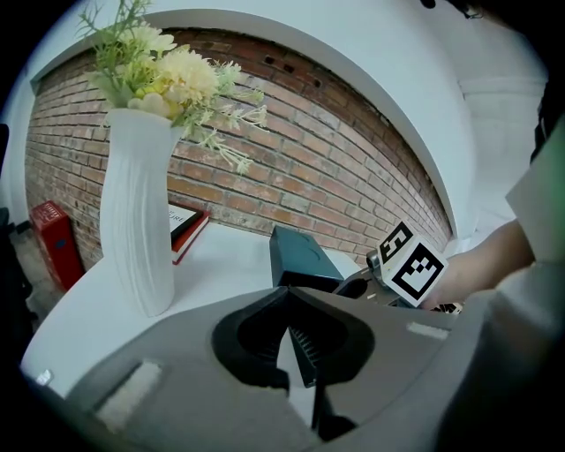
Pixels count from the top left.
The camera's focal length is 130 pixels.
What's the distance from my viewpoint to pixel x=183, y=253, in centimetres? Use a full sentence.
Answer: The estimated depth of pixel x=183, y=253 from the camera is 25.5 centimetres.
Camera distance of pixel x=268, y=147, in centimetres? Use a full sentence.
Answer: Measured from the camera, pixel x=268, y=147 is 40.9 centimetres away.
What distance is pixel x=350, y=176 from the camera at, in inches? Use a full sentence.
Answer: The distance from the camera to pixel x=350, y=176 is 20.3 inches.
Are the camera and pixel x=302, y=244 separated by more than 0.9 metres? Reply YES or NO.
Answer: NO
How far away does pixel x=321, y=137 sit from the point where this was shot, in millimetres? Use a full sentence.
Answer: Relative to the camera, pixel x=321, y=137 sits at a depth of 433 millimetres.
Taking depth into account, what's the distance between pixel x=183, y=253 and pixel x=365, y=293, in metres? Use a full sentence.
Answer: Taking depth into account, pixel x=183, y=253 and pixel x=365, y=293 are 0.359 metres apart.
